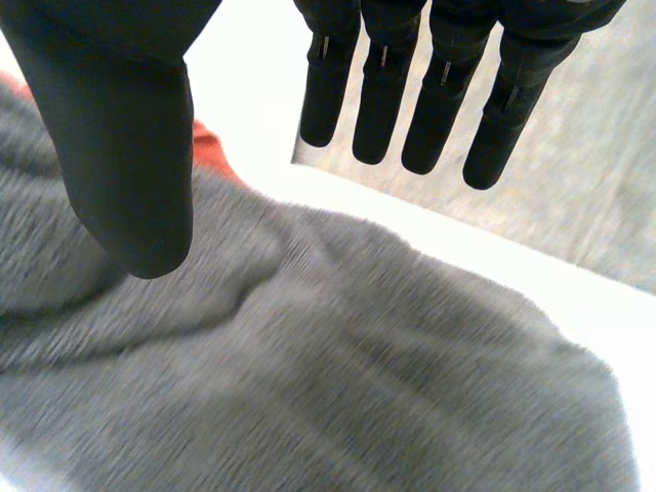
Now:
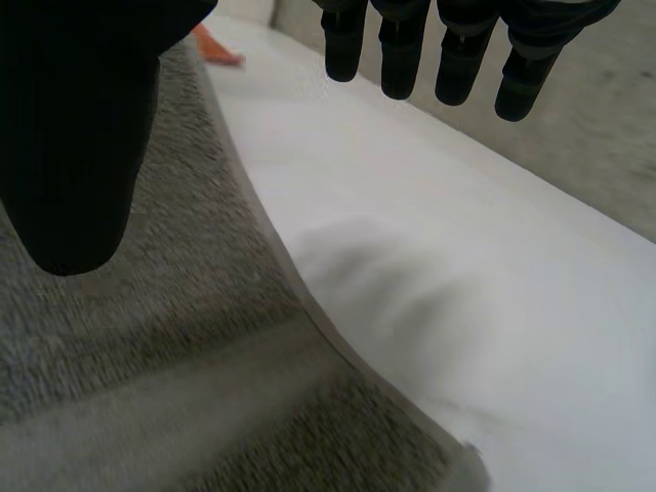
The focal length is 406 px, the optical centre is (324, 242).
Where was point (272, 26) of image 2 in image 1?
[293, 162]
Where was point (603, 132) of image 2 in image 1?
out of view
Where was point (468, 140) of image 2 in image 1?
[562, 267]
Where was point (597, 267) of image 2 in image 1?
out of view
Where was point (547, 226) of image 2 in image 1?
out of view
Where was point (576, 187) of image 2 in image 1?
out of view
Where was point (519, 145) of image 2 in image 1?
[623, 265]
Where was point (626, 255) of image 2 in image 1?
out of view
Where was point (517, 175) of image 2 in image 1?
[649, 308]
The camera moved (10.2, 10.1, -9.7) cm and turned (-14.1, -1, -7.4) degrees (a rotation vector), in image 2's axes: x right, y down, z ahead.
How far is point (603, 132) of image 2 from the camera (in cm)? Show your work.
In image 1: out of view, so can't triangulate
Depth ≈ 52.7 cm
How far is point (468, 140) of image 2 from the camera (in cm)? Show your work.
In image 1: (562, 267)
Lens distortion: small
Without the rotation = (562, 267) rotated by (14.1, 1, 7.4) degrees = (574, 198)
Parallax in x = 574 − 468 = 106 px
Pixels from centre = 574 − 324 = 250 px
Depth = (focal length × move right − pixels from centre × move ahead) / parallax = (406 × 10.2 − 250 × (-9.7)) / 106 = (4141.2 − (-2425)) / 106 = 6566.2 / 106 = 61.9 cm
